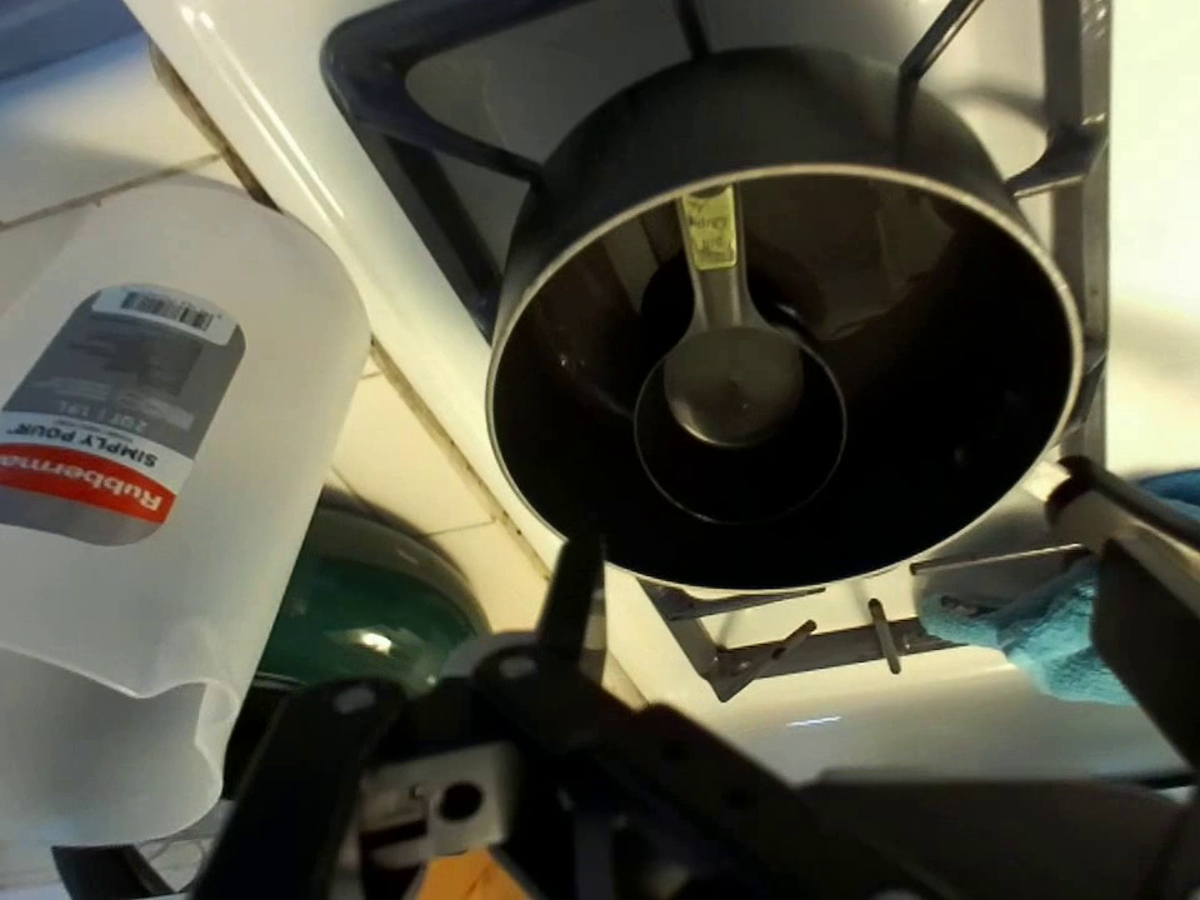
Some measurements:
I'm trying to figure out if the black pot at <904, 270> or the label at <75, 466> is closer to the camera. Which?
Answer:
the label
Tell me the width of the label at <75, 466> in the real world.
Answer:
51 mm
